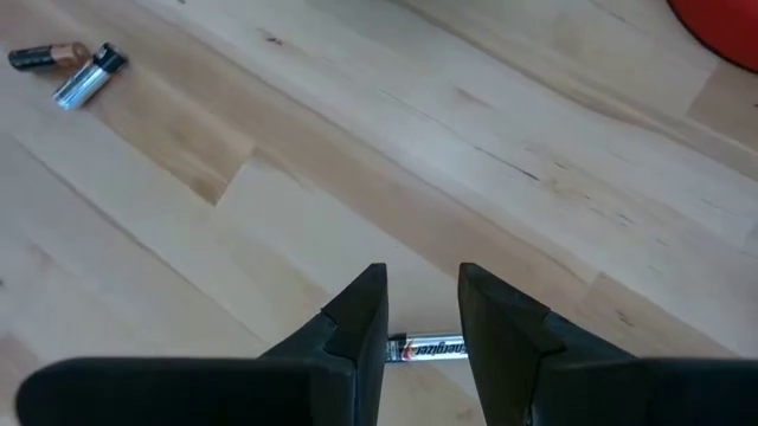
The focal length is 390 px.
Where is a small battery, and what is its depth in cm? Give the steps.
Pixel: (43, 58)
Edges: (10, 62), (89, 52)
Size in the image = sqrt((89 - 10)^2 + (62 - 52)^2) = 80 px
Real size ≈ 4.9 cm
Depth = focal length * real size / size in the image = 390 * 4.9 / 80 = 23.9 cm
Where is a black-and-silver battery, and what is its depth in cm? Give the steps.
Pixel: (109, 59)
Edges: (61, 106), (119, 50)
Size in the image = sqrt((119 - 61)^2 + (106 - 50)^2) = 81 px
Real size ≈ 5.1 cm
Depth = focal length * real size / size in the image = 390 * 5.1 / 81 = 24.6 cm
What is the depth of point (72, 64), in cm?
24.7
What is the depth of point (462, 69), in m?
0.211
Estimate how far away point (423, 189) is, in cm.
20.7
